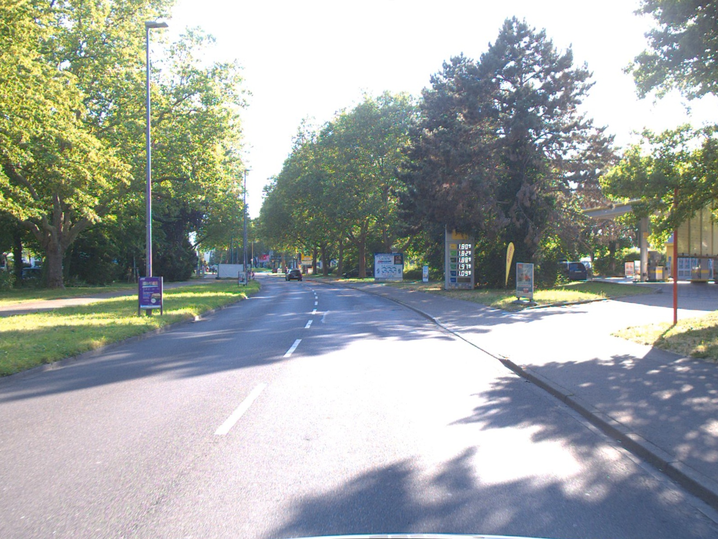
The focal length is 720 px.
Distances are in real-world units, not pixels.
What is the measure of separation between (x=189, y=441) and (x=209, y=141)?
37.4m

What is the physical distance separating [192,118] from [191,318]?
23727 millimetres

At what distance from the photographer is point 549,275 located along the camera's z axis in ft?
148

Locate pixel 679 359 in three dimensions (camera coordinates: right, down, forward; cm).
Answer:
(504, 135, 1119)

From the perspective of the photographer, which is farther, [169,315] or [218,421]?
[169,315]

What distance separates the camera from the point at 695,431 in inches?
258

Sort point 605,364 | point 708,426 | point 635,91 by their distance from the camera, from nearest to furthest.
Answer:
point 708,426
point 605,364
point 635,91

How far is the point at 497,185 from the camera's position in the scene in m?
36.9

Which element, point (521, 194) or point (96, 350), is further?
point (521, 194)

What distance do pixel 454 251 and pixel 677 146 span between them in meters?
27.3

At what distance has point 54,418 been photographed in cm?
760

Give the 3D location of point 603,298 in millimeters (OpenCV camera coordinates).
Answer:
(10516, 1211, 30822)

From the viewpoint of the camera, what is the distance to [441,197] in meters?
37.5

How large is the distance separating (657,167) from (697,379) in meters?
8.29

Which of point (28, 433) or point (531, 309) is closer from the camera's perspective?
point (28, 433)

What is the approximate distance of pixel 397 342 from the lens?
1534cm

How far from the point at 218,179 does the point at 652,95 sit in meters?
32.3

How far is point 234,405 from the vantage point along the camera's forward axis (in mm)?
8045

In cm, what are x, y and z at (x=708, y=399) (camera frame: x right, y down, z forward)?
(392, 139, 799)

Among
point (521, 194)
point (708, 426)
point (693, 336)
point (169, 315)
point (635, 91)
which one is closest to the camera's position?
point (708, 426)

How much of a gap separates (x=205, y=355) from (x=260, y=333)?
430cm

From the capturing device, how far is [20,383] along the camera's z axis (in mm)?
10443

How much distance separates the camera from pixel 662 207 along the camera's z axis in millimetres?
16289
